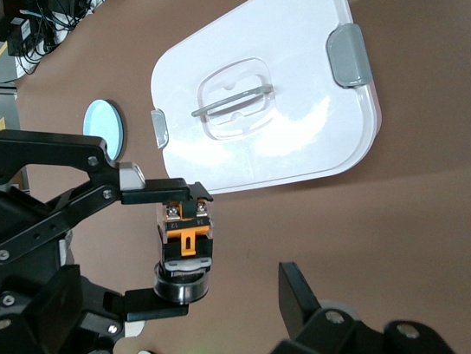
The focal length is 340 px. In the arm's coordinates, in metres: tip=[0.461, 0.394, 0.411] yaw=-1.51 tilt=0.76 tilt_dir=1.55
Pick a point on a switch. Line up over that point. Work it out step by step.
Switch: at (185, 240)
Where the gripper would land: (395, 173)
Offset right in the picture: about -0.016 m
Offset up in the picture: about 0.006 m (measured in the arm's xy plane; from this camera angle, the point appears below the landing spot)
Picture right, in the arm's axes = (cos(yaw), sin(yaw)) = (cos(-1.51), sin(-1.51)) = (0.061, -0.998)
Picture up, in the arm's axes = (-sin(yaw), cos(yaw)) = (0.998, 0.061)
Move = offset right * picture right + offset up * picture up = -0.016 * (0.061, -0.998) + 0.006 * (0.998, 0.061) = (0.005, 0.016) m
New position = tip + move = (0.461, 0.394) + (0.005, 0.016) = (0.466, 0.410) m
Length of the move = sqrt(0.005^2 + 0.016^2) = 0.017 m
Lined up already (within 0.02 m)? 0.017 < 0.02, so yes
